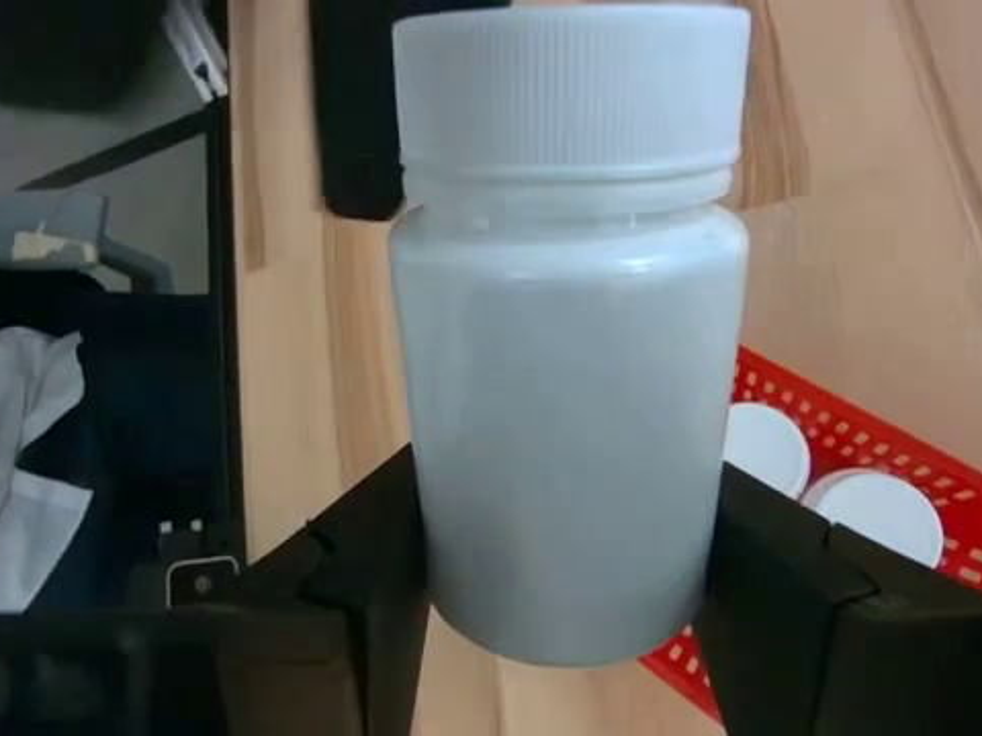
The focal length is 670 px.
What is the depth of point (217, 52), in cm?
43.4
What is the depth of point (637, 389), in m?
0.06
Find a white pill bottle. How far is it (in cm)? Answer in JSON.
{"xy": [571, 248], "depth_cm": 5.9}
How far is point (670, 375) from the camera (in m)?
0.06
